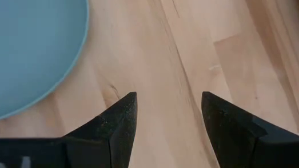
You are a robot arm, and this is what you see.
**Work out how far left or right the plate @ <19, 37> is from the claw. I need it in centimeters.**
Left 13.4 cm

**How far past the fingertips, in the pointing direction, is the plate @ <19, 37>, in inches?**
~2.7 in

